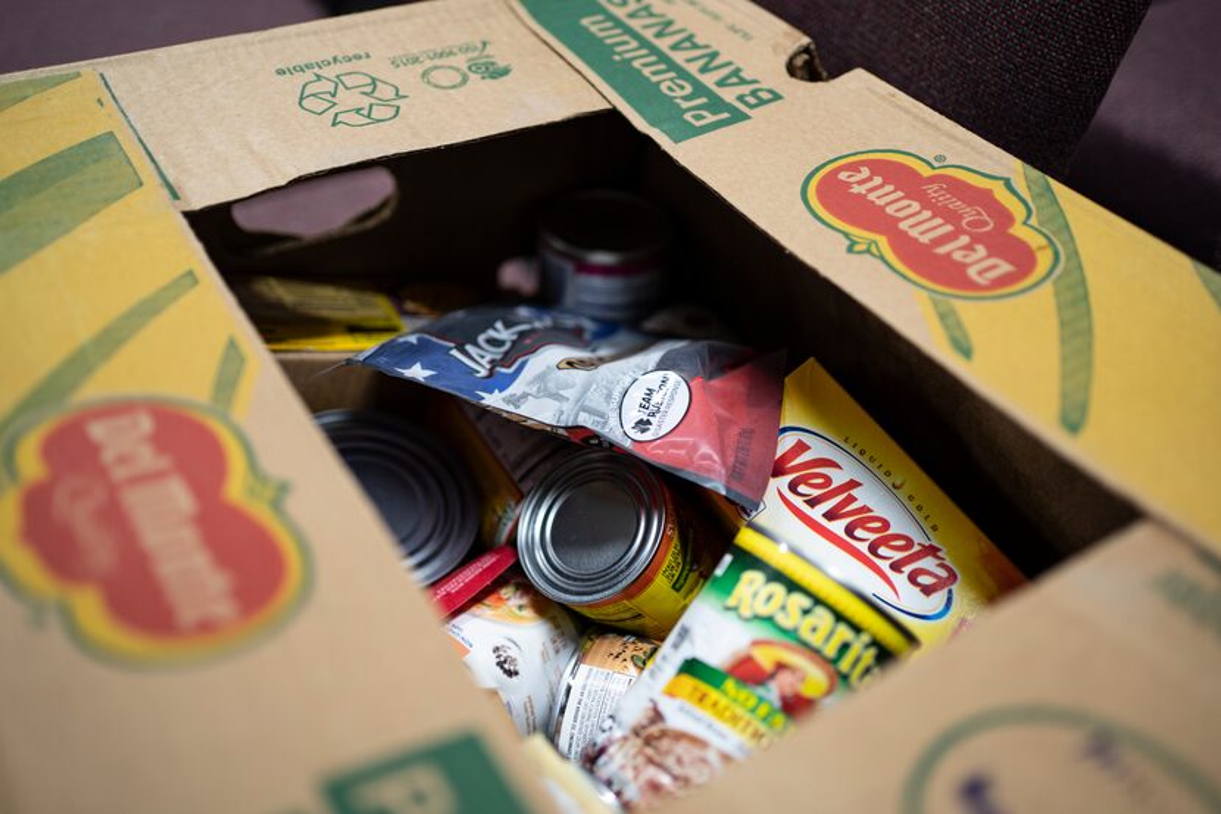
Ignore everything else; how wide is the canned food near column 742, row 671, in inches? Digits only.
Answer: 2.4
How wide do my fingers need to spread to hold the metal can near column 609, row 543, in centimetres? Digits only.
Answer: 7.1
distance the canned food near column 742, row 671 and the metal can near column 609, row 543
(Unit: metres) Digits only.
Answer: 0.108
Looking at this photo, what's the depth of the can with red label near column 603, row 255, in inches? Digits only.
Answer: 29.8
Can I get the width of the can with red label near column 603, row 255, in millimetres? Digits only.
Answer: 75
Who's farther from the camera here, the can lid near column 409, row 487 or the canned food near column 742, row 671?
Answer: can lid
